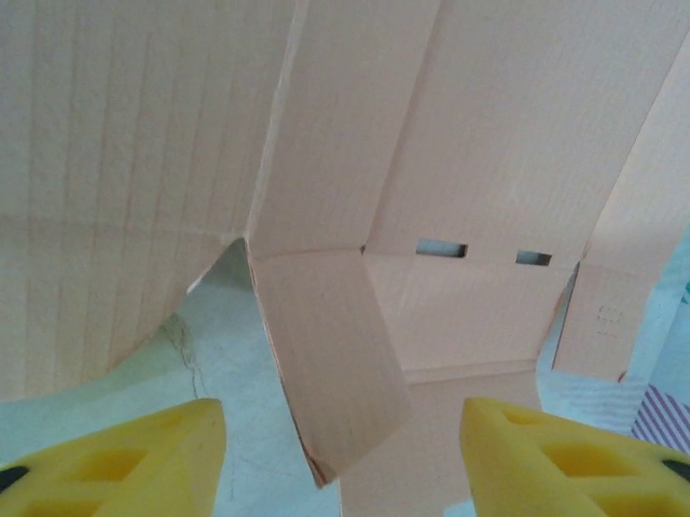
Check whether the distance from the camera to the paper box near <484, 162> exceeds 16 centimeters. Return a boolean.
False

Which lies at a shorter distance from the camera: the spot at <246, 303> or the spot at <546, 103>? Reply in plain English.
That would be the spot at <246, 303>.

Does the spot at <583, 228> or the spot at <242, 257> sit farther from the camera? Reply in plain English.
The spot at <583, 228>.

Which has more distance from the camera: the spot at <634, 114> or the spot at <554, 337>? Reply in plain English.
That would be the spot at <554, 337>.

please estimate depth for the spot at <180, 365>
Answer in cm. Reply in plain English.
Roughly 9.9 centimeters.

